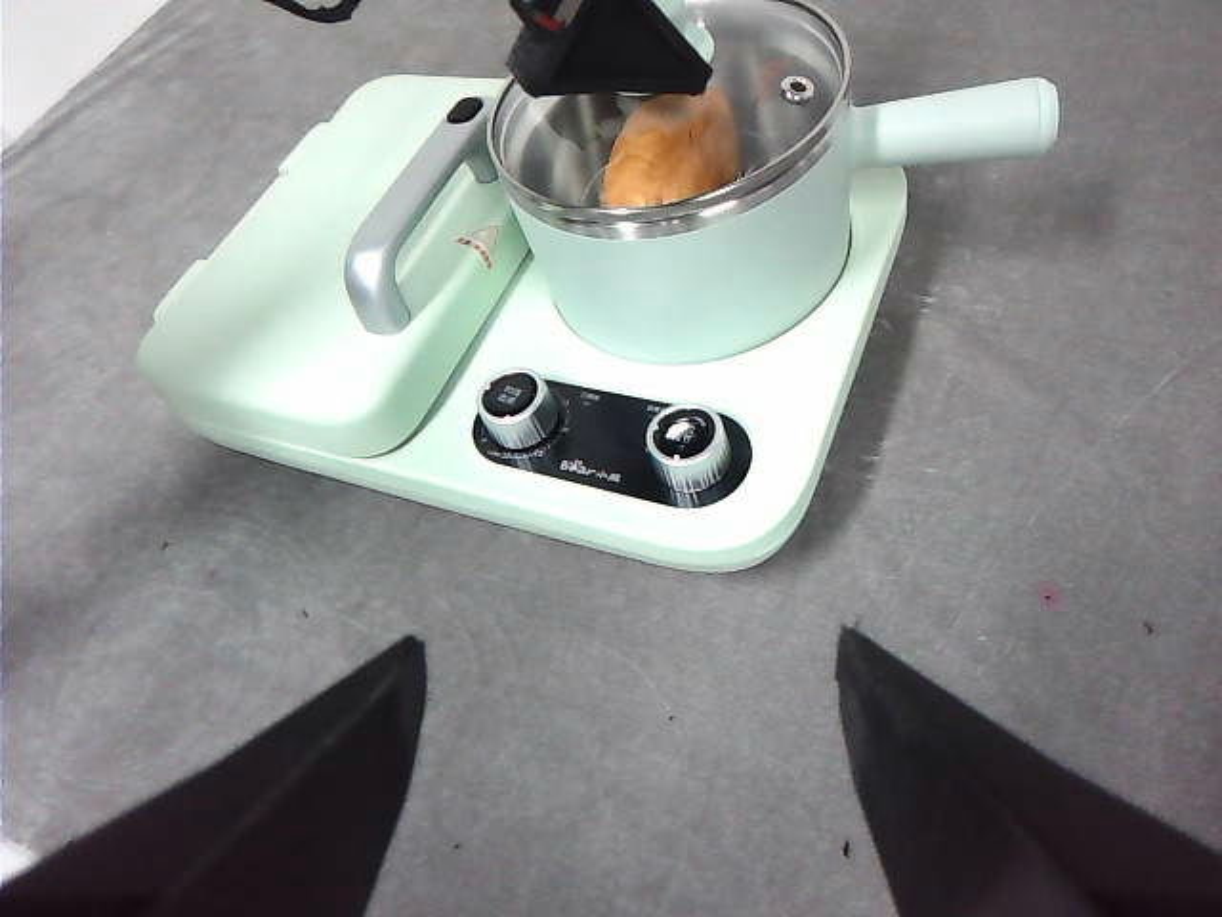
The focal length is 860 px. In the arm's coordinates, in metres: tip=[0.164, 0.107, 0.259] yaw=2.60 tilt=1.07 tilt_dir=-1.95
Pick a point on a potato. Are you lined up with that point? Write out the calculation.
Potato: at (667, 155)
Spot straight below the gripper: below the image
Gap right in the image ≈ -0.010 m
Gap up in the image ≈ 0.271 m
Image right, in the arm's axes = (cos(yaw), sin(yaw)) = (cos(2.60), sin(2.60)) = (-0.857, 0.516)
Image up, in the arm's axes = (-sin(yaw), cos(yaw)) = (-0.516, -0.857)
Move = gap right × image right + gap up × image up = -0.010 × (-0.857, 0.516) + 0.271 × (-0.516, -0.857) = (-0.131, -0.237) m
Target = tip + move = (0.164, 0.107) + (-0.131, -0.237) = (0.033, -0.130) m
Distance to move = √((-0.131)² + (-0.237)²) = 0.271 m
Lined up (within 0.02 m)? 0.271 ≥ 0.02, so no
